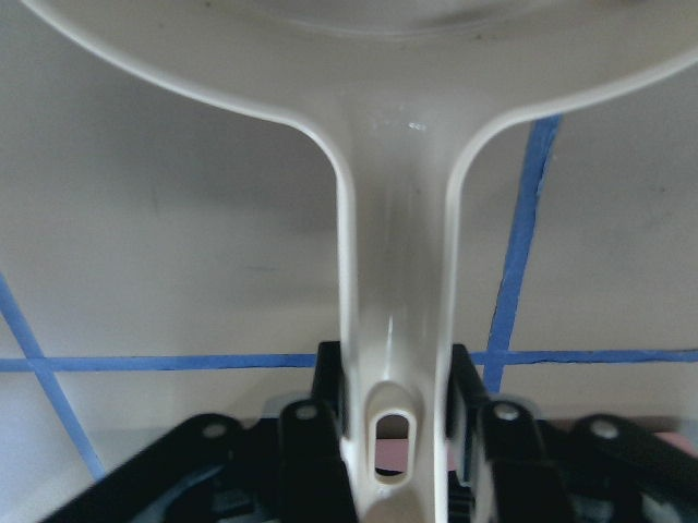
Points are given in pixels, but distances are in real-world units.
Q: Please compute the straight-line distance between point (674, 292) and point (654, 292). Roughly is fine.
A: around 9 millimetres
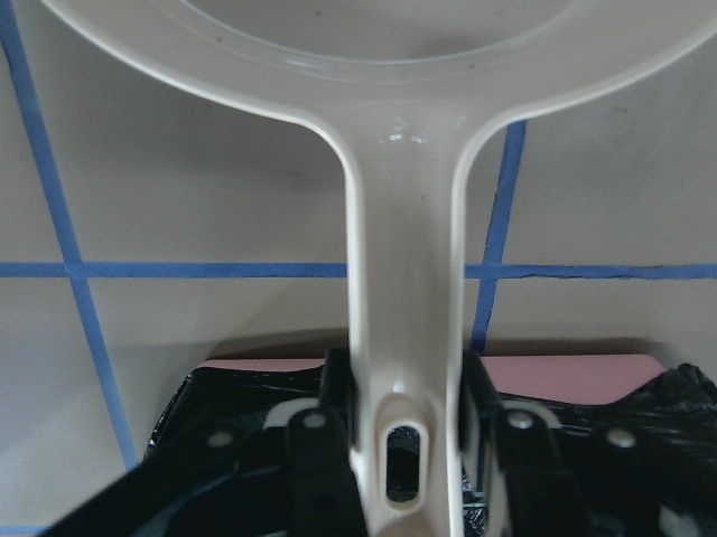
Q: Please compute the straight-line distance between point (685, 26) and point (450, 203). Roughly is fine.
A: around 76 millimetres
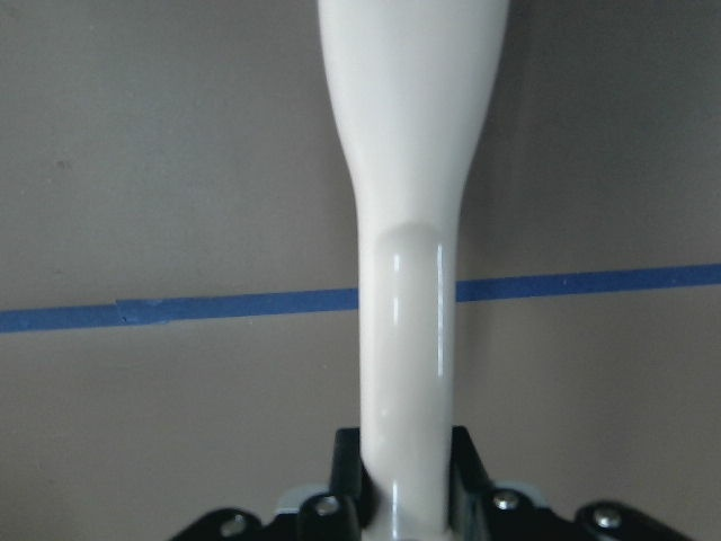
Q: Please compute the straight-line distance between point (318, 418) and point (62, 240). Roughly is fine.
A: around 123 millimetres
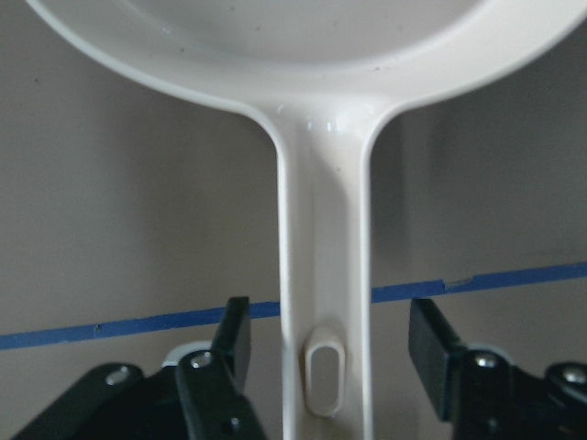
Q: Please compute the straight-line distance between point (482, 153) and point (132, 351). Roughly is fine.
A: around 201 millimetres
